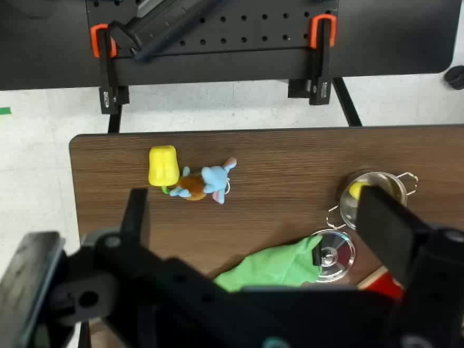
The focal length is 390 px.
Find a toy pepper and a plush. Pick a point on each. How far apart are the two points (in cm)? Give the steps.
Toy pepper: at (163, 165), depth ≈ 51.0 cm
Plush: at (214, 178), depth ≈ 54.0 cm
Gap in the image plane ≈ 7.3 cm
Depth gap = 54.0 - 51.0 = 3.0 cm
Distance = √(gap in the image plane² + depth gap²) = √(7.3² + 3.0²) = 7.9 cm
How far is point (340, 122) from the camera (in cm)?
122.4
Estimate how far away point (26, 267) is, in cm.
10.0
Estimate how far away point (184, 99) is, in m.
1.202
